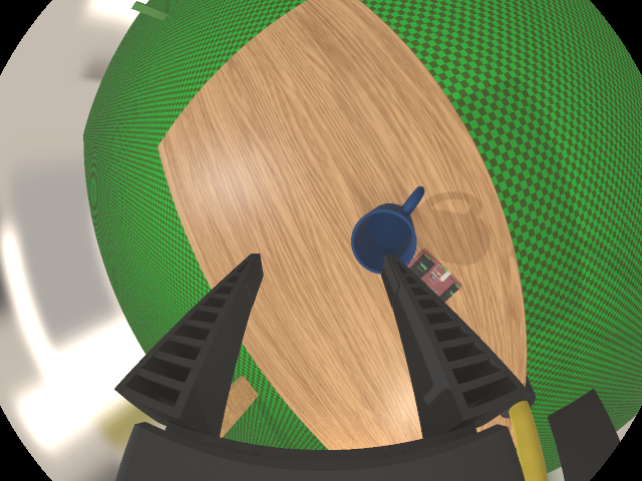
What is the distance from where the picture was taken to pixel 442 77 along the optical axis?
68.1 cm

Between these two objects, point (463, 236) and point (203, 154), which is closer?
point (463, 236)

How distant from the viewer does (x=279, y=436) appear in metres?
1.749

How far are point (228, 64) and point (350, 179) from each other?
0.362 metres

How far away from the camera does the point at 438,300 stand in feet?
0.300

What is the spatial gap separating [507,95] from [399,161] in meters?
0.922

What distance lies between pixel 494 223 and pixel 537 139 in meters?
0.877

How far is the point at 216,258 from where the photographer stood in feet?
1.463

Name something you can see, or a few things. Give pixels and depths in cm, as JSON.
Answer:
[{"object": "mug", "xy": [386, 233], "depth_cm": 30.6}, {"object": "card", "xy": [434, 275], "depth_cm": 29.5}]

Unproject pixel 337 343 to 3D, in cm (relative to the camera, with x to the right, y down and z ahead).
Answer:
(3.0, 18.9, 38.3)

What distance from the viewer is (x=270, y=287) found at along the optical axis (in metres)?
0.407

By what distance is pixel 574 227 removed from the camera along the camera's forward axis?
22.40 inches

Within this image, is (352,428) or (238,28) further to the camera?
(238,28)

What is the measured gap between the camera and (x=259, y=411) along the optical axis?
170.1 centimetres

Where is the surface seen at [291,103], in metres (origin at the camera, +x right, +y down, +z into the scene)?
(-0.048, -0.220, 0.313)

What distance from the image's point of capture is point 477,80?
622 millimetres

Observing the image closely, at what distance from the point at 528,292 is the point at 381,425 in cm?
92.4

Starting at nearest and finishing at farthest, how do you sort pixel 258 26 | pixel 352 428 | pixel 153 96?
pixel 352 428, pixel 258 26, pixel 153 96
